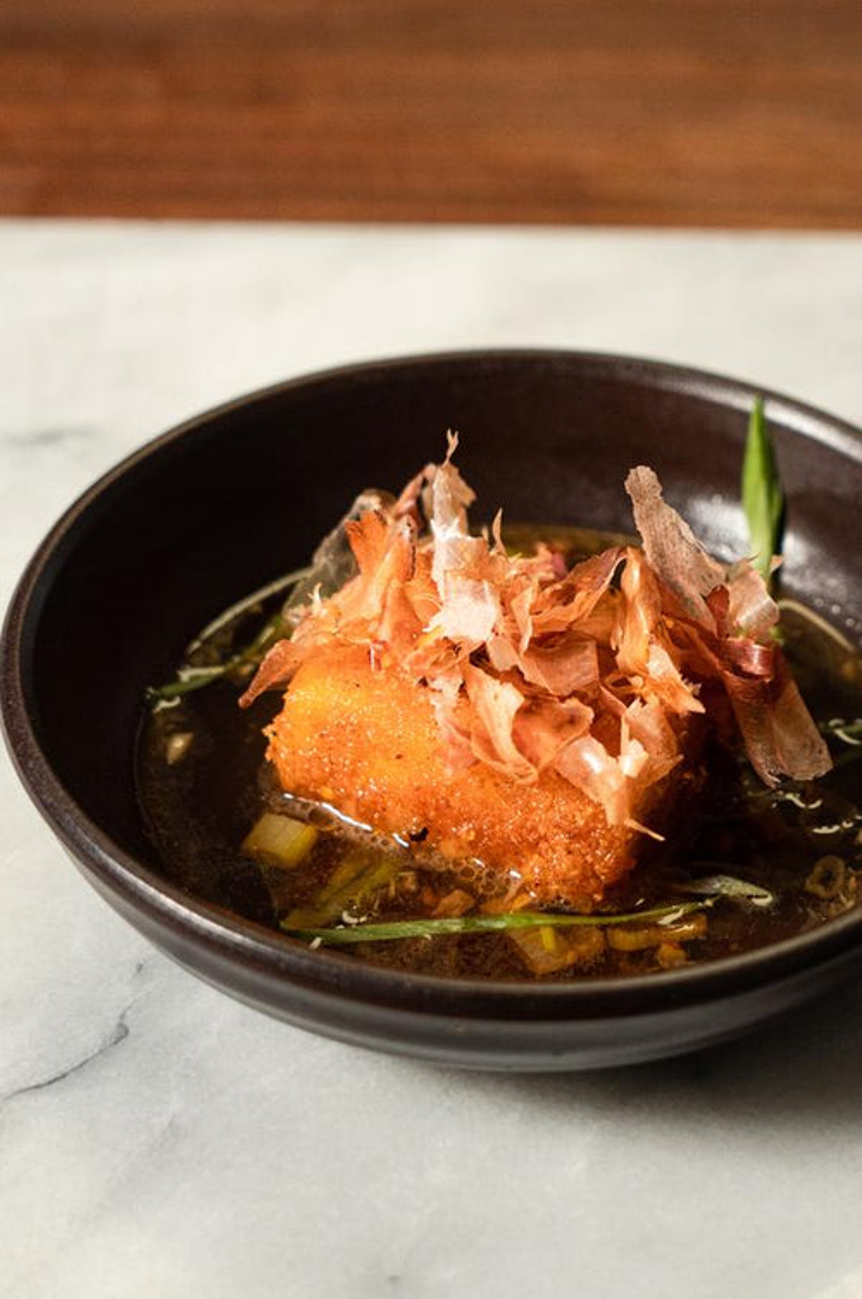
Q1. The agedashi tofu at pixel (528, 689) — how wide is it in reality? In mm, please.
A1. 88 mm

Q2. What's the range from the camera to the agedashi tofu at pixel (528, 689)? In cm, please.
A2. 43.2 cm

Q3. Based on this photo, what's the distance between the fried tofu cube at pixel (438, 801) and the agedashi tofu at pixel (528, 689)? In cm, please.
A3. 2.5 cm

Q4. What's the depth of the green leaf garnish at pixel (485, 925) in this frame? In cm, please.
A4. 42.8 cm

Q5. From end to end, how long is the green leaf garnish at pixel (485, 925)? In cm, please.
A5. 6.6 cm

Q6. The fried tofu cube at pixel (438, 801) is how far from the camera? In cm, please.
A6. 44.2 cm

